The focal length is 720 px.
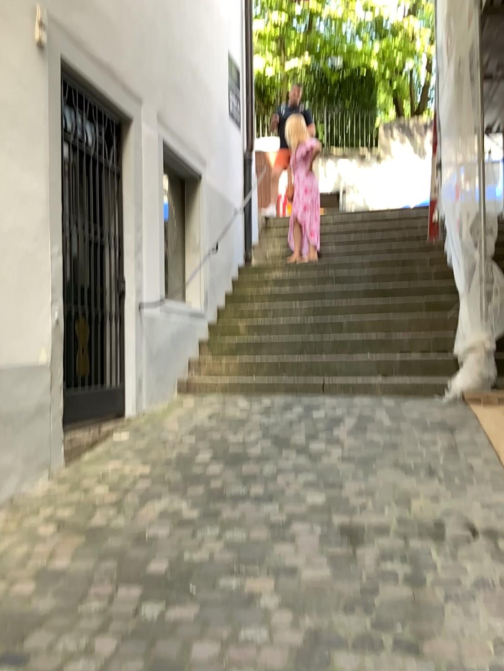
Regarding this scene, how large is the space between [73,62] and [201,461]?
2435mm

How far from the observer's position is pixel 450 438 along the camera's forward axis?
4.12m

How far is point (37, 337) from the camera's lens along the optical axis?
12.2ft

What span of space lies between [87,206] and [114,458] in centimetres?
156

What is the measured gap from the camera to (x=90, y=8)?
4369mm

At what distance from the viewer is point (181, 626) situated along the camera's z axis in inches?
86.0

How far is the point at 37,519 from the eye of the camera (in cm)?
317

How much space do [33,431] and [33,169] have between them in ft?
4.42

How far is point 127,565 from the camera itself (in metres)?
2.63

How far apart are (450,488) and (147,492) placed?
1.43m

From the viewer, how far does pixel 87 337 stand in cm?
450

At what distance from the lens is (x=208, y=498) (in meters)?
3.33

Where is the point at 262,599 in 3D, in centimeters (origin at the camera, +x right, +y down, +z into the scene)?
(3, 86, 232)

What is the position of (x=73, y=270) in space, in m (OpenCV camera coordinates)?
(-1.07, -0.39, 4.32)

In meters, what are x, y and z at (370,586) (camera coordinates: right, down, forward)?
(0.39, 0.83, 2.38)

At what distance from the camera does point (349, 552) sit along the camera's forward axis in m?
2.65

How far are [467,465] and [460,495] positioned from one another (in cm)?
46
